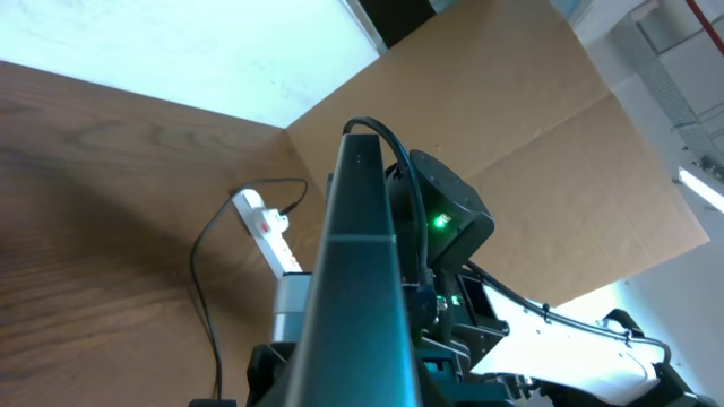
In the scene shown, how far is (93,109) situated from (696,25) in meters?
3.777

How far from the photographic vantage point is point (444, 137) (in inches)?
39.18

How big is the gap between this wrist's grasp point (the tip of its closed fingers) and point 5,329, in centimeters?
37.1

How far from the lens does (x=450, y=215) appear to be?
0.219 m

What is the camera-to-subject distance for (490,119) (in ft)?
3.136

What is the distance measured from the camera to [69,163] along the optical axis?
434mm

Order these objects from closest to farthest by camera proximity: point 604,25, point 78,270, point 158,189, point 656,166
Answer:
point 78,270, point 158,189, point 656,166, point 604,25

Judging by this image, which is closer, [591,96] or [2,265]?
[2,265]

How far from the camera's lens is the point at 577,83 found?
0.886 m

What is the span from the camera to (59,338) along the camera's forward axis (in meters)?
0.333

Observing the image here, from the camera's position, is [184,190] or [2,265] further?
[184,190]

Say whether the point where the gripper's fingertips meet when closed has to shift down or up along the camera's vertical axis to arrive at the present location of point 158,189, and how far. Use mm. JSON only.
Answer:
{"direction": "up", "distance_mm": 56}

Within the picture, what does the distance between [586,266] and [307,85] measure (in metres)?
0.847

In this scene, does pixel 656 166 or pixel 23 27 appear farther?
pixel 656 166

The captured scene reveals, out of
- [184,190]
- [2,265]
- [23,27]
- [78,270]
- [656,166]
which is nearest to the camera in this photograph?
[2,265]

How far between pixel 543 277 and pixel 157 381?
0.881 m

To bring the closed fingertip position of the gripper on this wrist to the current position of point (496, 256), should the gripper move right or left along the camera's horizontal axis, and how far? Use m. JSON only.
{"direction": "right", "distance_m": 0.349}

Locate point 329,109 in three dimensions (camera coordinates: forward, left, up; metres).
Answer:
(1.093, 0.105, 0.284)

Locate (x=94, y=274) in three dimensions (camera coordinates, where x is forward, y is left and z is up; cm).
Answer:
(39.1, 29.1, -7.5)

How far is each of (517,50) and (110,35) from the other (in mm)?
860

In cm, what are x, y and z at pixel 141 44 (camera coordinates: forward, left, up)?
(52.6, 32.2, 23.1)

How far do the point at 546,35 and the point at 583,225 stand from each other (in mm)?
479

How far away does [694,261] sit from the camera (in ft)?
10.222

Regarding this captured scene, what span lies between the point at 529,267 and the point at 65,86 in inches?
39.62

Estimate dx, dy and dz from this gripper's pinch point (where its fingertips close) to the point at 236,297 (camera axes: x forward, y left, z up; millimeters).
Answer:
(470, 196, -110)

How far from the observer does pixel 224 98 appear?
0.789 meters

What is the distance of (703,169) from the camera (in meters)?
3.058
